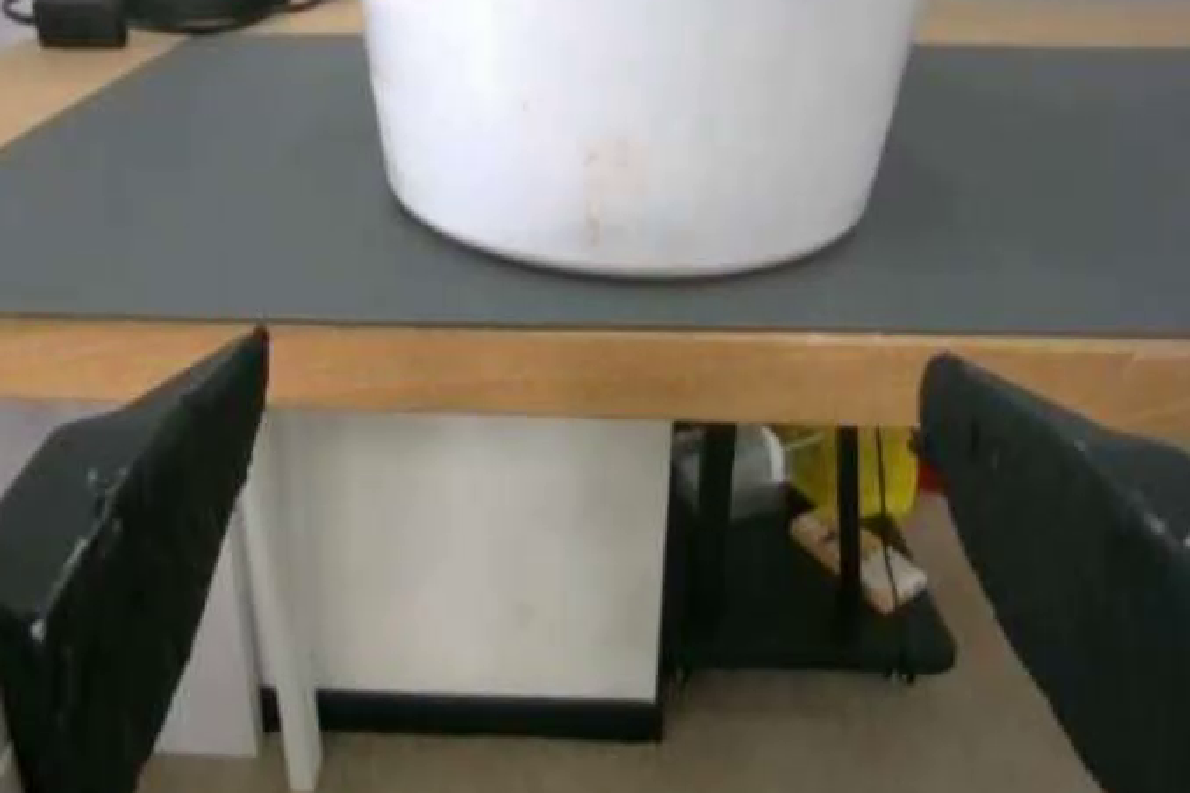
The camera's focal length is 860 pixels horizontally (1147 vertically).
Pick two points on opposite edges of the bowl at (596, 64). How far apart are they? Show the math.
Actual size ≈ 18.5 cm
Edge pixels: (369, 64), (904, 64)
Size in pixels = 904 - 369 = 535 px
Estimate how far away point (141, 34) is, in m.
0.628
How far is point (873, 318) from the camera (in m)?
0.281
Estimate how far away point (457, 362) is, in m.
0.281
